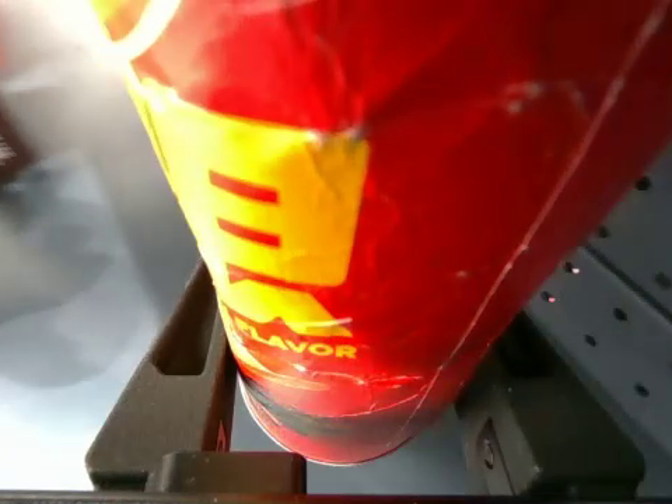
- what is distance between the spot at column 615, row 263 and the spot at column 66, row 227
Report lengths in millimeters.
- 280 millimeters
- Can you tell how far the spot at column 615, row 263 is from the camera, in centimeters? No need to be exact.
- 18 centimeters
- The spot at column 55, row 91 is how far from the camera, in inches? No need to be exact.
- 13 inches
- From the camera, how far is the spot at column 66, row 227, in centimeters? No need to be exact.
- 26 centimeters
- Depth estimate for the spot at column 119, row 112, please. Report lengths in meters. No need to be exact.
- 0.32 meters
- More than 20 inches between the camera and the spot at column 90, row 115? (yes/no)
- no
